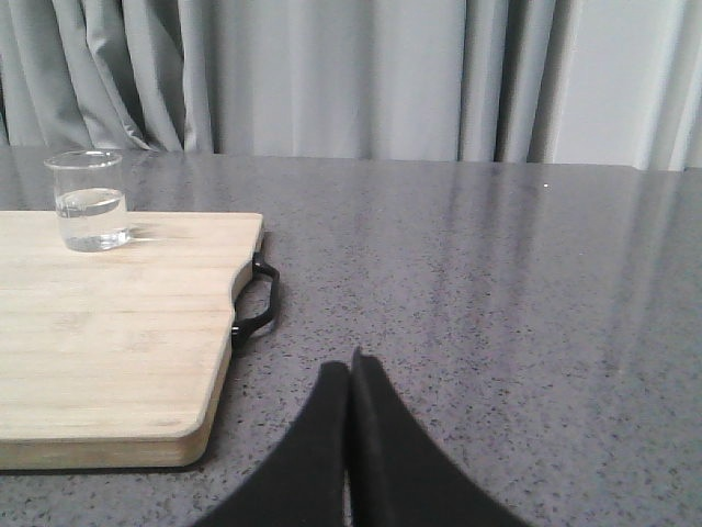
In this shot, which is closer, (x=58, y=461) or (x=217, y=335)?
(x=58, y=461)

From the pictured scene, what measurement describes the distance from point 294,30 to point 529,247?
1.421 feet

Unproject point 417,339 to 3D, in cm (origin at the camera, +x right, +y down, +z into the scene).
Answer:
(3.7, 5.2, 31.7)

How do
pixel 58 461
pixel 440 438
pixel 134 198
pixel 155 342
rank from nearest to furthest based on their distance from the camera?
1. pixel 58 461
2. pixel 440 438
3. pixel 155 342
4. pixel 134 198

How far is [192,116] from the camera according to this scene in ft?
2.429

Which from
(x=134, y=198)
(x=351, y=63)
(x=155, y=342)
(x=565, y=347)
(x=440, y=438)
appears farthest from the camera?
(x=351, y=63)

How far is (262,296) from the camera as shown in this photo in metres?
0.362

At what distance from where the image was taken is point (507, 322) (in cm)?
34.0

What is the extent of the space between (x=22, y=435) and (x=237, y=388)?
92mm

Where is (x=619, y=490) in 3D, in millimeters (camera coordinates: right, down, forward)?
(106, 96, 217)

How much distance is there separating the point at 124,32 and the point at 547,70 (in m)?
0.566

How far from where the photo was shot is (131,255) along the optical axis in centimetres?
37.6

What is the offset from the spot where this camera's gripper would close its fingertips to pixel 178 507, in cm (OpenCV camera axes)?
(-6.7, 6.4, 8.5)

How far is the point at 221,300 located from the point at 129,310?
0.049 meters

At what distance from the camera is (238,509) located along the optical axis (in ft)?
0.213

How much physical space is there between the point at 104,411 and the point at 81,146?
0.652 m

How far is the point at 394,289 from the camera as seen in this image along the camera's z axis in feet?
1.243

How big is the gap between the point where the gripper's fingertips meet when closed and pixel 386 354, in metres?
0.187

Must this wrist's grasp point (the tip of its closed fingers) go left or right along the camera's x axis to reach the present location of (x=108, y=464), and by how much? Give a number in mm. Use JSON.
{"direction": "left", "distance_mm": 99}

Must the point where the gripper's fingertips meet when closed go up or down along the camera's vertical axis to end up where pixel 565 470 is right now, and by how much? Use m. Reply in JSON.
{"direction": "down", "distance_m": 0.059}

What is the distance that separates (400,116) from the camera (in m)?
0.754

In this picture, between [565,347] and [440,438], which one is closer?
[440,438]

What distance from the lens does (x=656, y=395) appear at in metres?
0.275

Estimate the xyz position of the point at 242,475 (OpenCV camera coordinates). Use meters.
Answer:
(-0.045, 0.090, 0.218)

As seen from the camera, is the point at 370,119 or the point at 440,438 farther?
the point at 370,119

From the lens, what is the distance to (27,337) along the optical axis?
0.890 feet

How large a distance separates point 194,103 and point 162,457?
60.7cm
